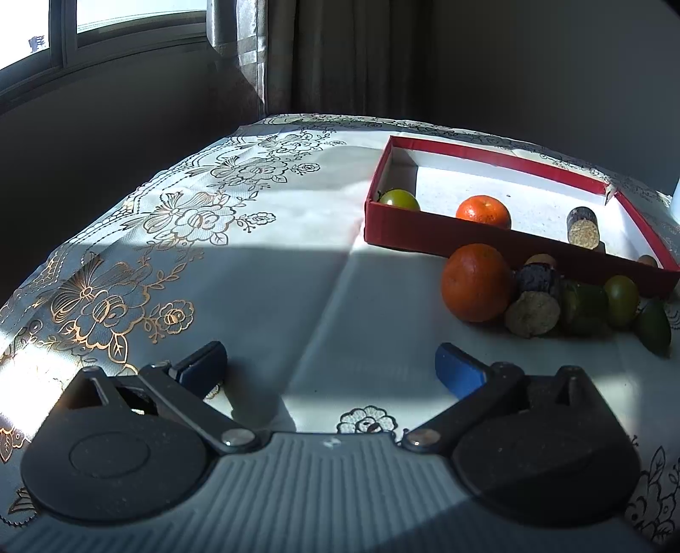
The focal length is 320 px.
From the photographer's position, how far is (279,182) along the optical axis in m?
0.316

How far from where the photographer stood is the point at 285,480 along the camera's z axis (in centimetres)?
4.8

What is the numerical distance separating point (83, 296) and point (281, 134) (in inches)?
15.42

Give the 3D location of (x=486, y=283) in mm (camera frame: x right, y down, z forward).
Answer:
(79, 7, 148)

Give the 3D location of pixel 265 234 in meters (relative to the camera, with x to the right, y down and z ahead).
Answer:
(-0.051, -0.027, 0.238)

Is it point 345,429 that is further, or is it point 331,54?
point 331,54

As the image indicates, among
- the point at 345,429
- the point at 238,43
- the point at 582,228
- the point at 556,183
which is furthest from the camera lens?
the point at 238,43

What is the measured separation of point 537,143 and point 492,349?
1.237m

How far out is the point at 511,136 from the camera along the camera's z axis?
3.404 feet

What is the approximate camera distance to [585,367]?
0.443 ft

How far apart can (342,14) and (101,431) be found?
0.900 meters

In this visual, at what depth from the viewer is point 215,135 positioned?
688 mm

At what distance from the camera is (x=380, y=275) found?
0.666ft

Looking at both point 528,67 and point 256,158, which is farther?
point 528,67

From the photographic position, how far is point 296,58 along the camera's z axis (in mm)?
610

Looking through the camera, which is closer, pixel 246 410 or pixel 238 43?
pixel 246 410

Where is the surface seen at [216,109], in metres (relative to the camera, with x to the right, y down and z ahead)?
(-0.274, -0.382, 0.650)

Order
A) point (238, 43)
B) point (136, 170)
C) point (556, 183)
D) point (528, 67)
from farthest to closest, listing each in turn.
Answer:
point (528, 67) → point (136, 170) → point (238, 43) → point (556, 183)

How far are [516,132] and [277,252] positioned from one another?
1231 mm

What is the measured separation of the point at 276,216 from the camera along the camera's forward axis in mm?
261

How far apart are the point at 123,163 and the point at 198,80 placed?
27.0 centimetres

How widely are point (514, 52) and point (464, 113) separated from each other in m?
0.358

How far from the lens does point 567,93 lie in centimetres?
81.9
